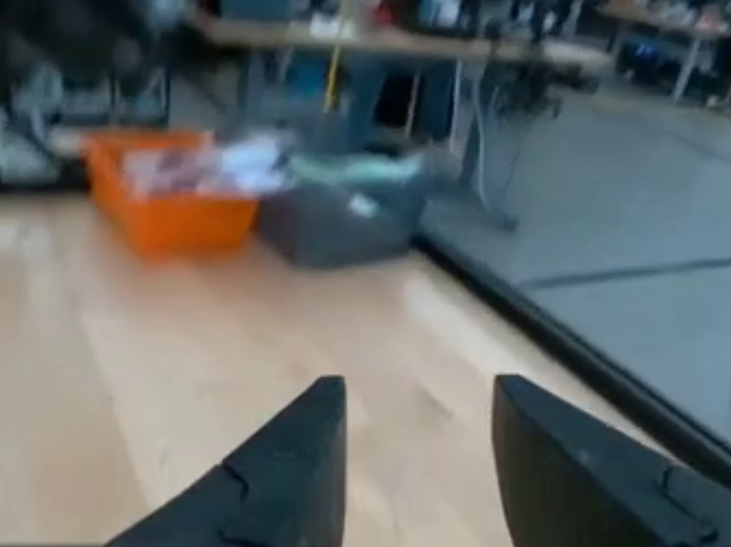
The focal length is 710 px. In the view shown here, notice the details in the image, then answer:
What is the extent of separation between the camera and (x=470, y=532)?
34.4cm

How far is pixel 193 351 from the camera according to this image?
44.6 cm

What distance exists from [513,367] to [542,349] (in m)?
0.038

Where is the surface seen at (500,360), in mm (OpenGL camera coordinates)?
(94, -61, -497)

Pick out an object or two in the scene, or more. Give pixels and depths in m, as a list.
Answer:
- orange bin (171,192): 0.547 m
- container (343,216): 0.569 m

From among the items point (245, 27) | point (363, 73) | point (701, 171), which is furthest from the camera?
point (701, 171)

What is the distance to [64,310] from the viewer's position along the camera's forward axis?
463mm

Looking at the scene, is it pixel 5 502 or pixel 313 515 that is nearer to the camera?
pixel 313 515

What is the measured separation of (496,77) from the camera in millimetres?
3157

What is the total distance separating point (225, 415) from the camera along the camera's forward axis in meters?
0.393

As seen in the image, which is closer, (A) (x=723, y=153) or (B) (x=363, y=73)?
(B) (x=363, y=73)

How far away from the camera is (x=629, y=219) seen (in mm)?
3622

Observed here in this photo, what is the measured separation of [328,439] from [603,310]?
2.676m

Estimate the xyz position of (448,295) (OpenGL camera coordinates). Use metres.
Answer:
(0.067, -0.018, -0.578)

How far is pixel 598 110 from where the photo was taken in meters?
5.528

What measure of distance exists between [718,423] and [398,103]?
7.312 ft

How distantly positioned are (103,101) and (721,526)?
7.743 ft

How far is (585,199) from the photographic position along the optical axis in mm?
3817
